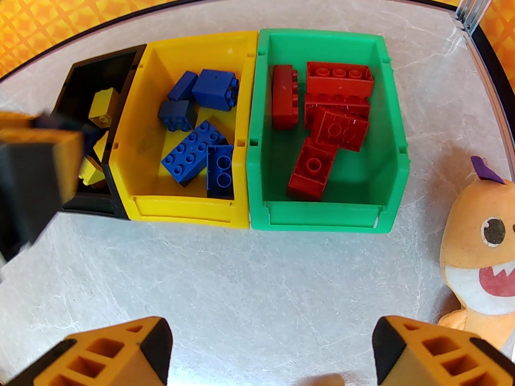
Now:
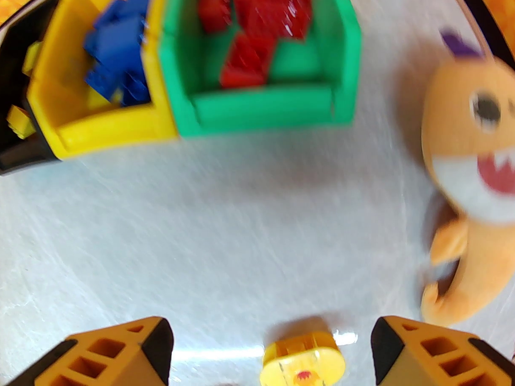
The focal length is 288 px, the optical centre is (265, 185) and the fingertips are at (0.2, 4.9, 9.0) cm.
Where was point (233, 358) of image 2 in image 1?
out of view
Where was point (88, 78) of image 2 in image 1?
[165, 161]
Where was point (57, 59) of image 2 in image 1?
[136, 128]
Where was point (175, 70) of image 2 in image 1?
[258, 180]
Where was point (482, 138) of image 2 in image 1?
[486, 255]
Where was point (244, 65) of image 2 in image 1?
[309, 174]
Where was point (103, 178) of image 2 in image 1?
[169, 242]
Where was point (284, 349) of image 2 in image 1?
out of view
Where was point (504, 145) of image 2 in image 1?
[502, 261]
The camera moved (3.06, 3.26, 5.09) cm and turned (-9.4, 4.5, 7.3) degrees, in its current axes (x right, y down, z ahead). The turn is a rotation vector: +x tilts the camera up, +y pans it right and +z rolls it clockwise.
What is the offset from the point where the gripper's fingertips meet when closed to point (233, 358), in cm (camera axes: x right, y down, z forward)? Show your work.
In image 1: out of view, so can't triangulate
Estimated depth: about 20.2 cm
Right of the camera: about -2.6 cm
Down from the camera: about 14.2 cm
From the fingertips = (right, down, depth) - fingertips = (-2.6, 14.2, 20.2) - (0.2, 4.9, 9.0) = (-2.8, 9.3, 11.2) cm
Between the fingers? no
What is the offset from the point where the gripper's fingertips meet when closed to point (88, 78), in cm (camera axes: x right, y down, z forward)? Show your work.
In image 1: (165, 161)
Lens distortion: too large to triangulate
Estimated depth: about 20.6 cm
Right of the camera: about -16.2 cm
Down from the camera: about -9.8 cm
From the fingertips = (right, down, depth) - fingertips = (-16.2, -9.8, 20.6) - (0.2, 4.9, 9.0) = (-16.4, -14.7, 11.6) cm
Between the fingers? no
